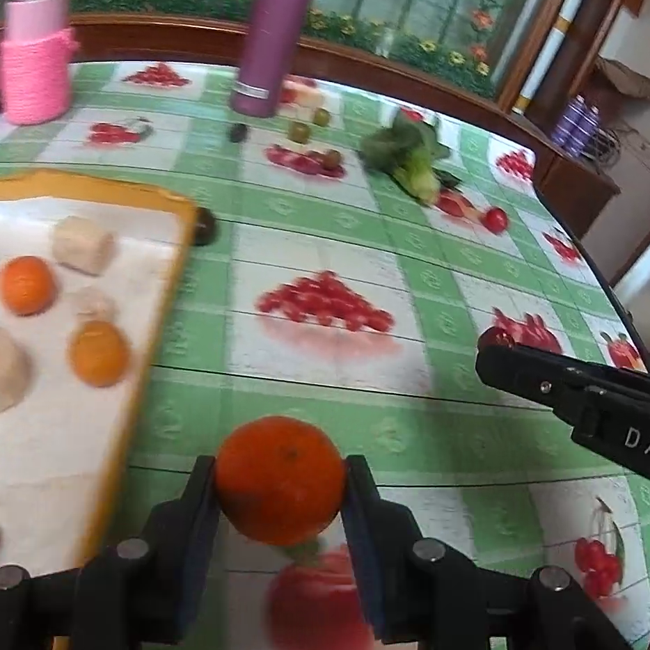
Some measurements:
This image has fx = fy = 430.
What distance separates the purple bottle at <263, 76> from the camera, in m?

Somewhere near 0.421 m.

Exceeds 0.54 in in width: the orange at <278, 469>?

Yes

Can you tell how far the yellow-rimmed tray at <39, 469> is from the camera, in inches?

It's 6.7 in away.

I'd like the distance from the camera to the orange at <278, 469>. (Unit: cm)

10.1 cm.

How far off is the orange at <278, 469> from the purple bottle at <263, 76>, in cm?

Around 47.7 cm, point to point.

